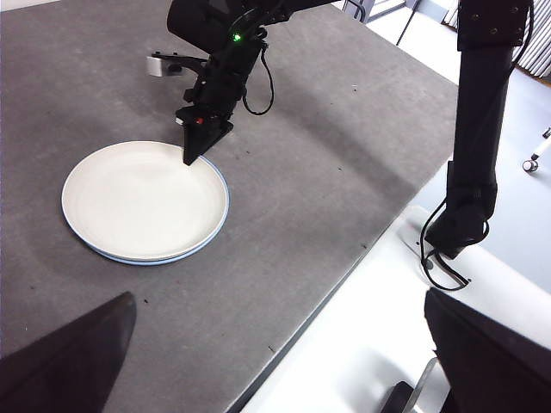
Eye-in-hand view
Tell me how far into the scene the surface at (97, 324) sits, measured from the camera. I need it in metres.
0.101 metres
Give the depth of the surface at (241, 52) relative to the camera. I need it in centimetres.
48.1 centimetres
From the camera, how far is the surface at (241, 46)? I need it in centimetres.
47.6 centimetres
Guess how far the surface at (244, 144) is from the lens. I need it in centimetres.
66.8 centimetres
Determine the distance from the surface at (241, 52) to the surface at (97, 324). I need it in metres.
0.439 metres
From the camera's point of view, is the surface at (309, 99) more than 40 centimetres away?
yes
